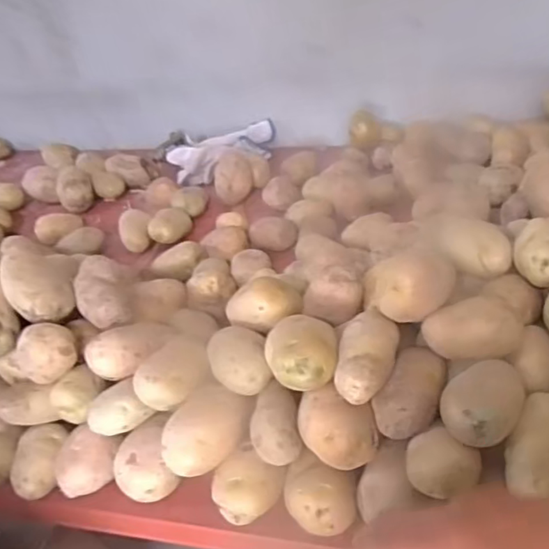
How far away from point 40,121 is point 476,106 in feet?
2.763

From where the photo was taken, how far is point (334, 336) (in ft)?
1.437

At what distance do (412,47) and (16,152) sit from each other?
0.825 meters

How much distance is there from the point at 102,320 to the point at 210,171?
1.654ft

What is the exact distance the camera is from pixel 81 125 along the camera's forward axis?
1.197 metres

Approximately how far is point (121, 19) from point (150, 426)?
31.74 inches

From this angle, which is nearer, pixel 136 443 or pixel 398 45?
pixel 136 443

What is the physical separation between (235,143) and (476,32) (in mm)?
448

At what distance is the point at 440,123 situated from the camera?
3.150 ft

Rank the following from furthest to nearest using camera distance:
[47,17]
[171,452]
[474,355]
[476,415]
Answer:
[47,17] → [171,452] → [474,355] → [476,415]

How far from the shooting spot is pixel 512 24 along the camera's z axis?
942mm

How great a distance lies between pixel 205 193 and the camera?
94.3 cm

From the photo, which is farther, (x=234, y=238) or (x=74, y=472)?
(x=234, y=238)

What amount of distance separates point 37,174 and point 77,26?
0.273 meters

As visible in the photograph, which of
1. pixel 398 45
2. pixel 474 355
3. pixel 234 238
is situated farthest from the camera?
pixel 398 45

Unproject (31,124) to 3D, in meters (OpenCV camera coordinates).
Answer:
(-0.460, -0.279, 1.251)

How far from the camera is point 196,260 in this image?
0.754 meters

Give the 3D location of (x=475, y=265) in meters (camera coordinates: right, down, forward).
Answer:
(0.168, -0.006, 0.445)

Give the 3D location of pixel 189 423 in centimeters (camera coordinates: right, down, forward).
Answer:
(-6.9, 12.9, 47.5)

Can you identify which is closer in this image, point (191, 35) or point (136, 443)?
point (136, 443)

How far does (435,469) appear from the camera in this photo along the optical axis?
1.172 ft

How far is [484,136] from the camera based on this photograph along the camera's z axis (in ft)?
2.940

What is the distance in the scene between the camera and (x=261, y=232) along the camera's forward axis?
792 mm
